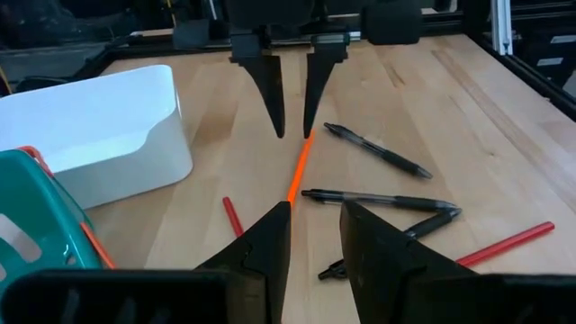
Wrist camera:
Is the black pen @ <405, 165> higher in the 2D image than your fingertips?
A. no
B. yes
B
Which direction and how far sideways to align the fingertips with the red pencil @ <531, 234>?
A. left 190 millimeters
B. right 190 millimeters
B
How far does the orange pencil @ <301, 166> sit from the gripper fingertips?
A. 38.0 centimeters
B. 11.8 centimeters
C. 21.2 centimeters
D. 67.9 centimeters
C
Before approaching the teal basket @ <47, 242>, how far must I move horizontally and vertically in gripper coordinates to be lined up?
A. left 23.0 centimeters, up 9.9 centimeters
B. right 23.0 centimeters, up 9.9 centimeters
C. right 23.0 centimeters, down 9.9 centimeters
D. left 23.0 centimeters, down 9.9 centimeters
D
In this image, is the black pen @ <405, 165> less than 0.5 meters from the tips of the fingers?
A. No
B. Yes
B
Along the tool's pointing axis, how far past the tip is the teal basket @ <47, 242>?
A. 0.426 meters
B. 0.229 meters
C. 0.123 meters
C
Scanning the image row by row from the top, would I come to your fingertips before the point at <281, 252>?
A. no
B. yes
B
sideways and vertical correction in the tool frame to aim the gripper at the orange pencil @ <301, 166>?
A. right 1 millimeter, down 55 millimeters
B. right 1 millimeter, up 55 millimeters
A
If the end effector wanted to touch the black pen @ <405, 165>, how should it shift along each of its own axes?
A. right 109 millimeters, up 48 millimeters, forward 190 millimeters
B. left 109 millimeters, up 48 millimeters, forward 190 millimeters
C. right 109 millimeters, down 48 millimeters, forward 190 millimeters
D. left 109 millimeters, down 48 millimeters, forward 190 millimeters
C
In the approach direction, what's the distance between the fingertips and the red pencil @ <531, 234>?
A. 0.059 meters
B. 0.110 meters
B
